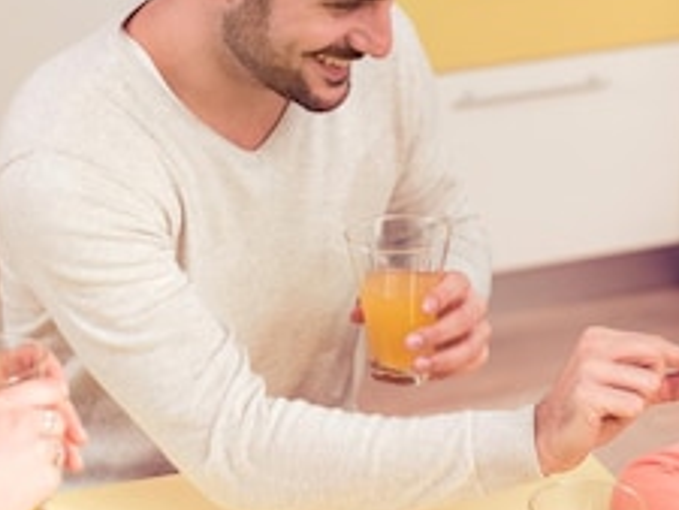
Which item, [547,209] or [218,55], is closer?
[218,55]

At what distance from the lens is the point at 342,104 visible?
217 cm

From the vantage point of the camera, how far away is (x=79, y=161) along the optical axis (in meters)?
2.01

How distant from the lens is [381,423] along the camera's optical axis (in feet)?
6.16

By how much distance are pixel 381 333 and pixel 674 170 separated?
1.97 m

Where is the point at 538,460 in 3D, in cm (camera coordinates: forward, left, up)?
(183, -14, -15)

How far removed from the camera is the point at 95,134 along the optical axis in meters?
2.04

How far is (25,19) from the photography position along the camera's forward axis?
11.0 feet

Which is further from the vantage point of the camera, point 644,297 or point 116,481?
point 644,297

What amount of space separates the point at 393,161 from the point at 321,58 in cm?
25

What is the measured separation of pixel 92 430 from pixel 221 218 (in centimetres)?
22

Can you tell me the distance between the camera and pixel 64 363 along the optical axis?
2202 mm

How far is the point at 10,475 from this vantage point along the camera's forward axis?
1.52 m

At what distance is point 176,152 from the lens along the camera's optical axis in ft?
6.85

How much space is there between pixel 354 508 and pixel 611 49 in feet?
6.61

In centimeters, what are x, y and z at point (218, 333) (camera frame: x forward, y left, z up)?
(195, 9, -6)

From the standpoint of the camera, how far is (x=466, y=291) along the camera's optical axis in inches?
79.6

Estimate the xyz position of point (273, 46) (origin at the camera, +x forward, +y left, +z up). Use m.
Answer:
(2.03, 0.05, 0.17)

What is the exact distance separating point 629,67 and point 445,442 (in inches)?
80.2

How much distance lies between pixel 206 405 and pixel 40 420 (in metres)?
0.34
